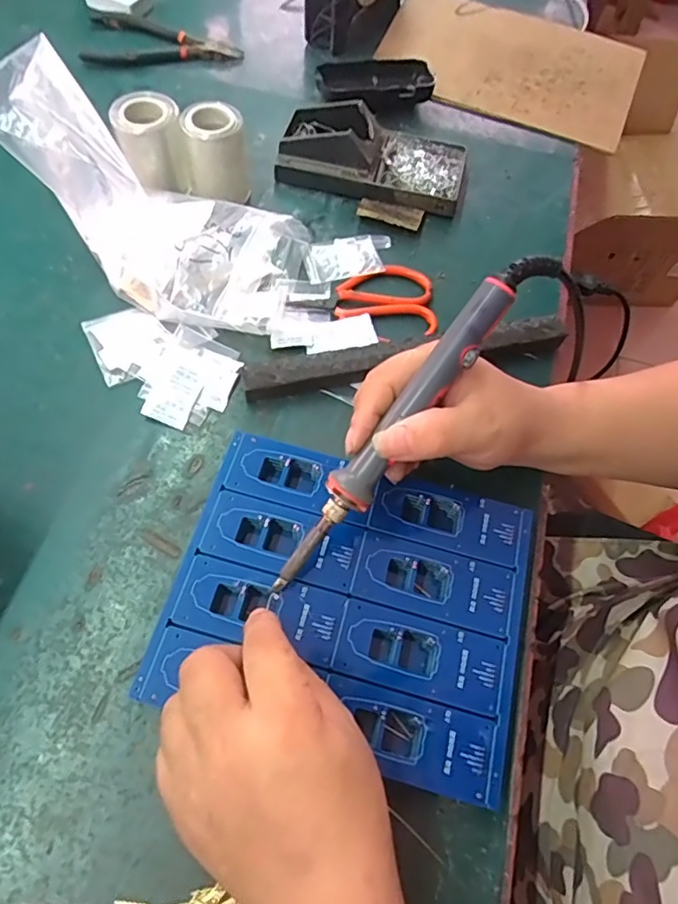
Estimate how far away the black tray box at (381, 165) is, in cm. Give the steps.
Opposite edges: (283, 134), (465, 171)
Physical size parallel to the image plane ≈ 16.2 cm
Size in the image = √((465 - 283)² + (171 - 134)²) = 186 px
Focal length ≈ 560 px
Depth = focal length × physical size / size in the image = 560 × 16.2 / 186 = 48.8 cm
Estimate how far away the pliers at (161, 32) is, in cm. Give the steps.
Opposite edges: (82, 52), (240, 61)
Physical size parallel to the image plane ≈ 15.8 cm
Size in the image = √((240 - 82)² + (61 - 52)²) = 158 px
Depth = focal length × physical size / size in the image = 560 × 15.8 / 158 = 56.0 cm
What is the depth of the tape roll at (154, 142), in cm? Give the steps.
Opposite edges: (140, 91), (155, 190)
Physical size parallel to the image plane ≈ 8.1 cm
Size in the image = √((155 - 140)² + (190 - 91)²) = 100 px
Depth = focal length × physical size / size in the image = 560 × 8.1 / 100 = 45.4 cm
